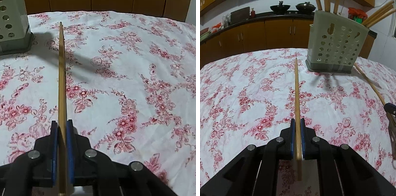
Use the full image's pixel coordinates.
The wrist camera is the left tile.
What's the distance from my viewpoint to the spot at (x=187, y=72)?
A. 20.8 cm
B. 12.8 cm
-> A.
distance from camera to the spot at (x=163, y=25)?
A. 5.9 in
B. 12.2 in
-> B.
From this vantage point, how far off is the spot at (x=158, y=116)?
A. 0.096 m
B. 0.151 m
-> B.
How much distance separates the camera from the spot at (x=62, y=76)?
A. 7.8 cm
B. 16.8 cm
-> B.
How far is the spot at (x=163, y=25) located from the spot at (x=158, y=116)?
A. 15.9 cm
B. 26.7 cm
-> B.
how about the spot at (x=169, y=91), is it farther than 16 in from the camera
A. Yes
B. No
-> B.
